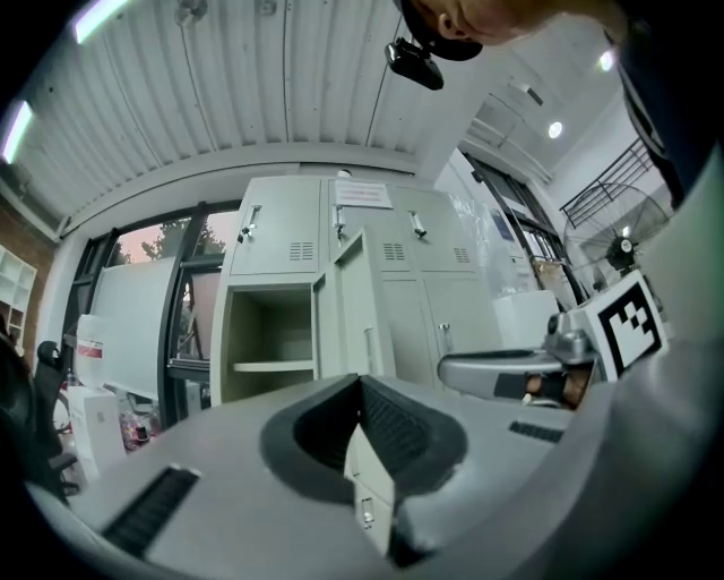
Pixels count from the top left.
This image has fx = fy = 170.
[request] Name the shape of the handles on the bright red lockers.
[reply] The lockers aren't bright red; they are a pale grey-green.
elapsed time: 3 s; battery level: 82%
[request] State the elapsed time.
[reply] The elapsed time is 3 s.
[request] How much farther than pixel (255, 267) is pixel (240, 202) from the camera in millimeters?
[reply] Subtracting the depth of pixel (255, 267) from that of pixel (240, 202) gives 923 mm.
[request] In terms of depth, which comes first from the camera: the locker door @ (351, 305) or pixel (215, 334)?
[reply] Of the locker door @ (351, 305) and pixel (215, 334), the one in front from the camera's view is the locker door @ (351, 305).
[request] Is pixel (277, 295) set back farther from the camera than pixel (422, 368)?
[reply] yes
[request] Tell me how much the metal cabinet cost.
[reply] Can't tell from the photo.
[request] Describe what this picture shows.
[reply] A fisheye view past a gripper shows a pale metal locker cabinet with one compartment open, in a room with large windows, a fan and a person leaning in at the top.
[request] how far is it the locker door @ (351, 305) to pixel (215, 334)
Give it in millimeters.
[reply] The straight-line distance between the locker door @ (351, 305) and pixel (215, 334) is 374 mm.
